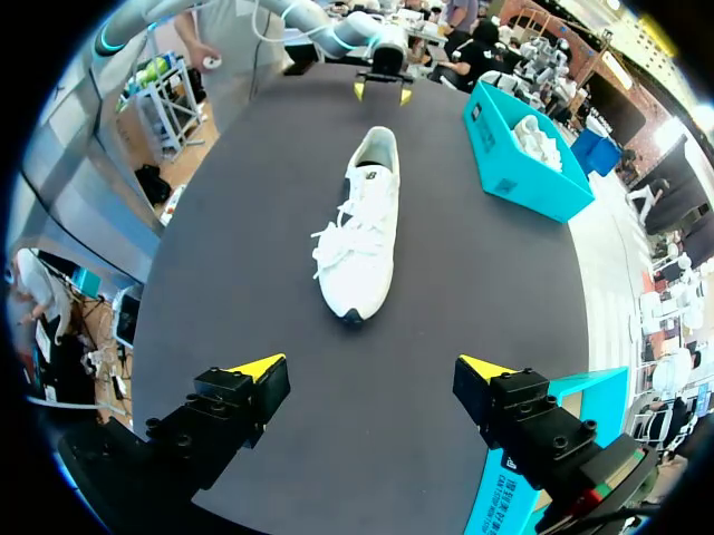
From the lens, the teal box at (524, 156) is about 34.2 centimeters away.
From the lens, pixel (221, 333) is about 28.8 centimeters away.
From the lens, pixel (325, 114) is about 48.1 centimeters away.
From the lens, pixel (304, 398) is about 28.0 centimeters away.
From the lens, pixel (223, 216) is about 35.0 centimeters away.
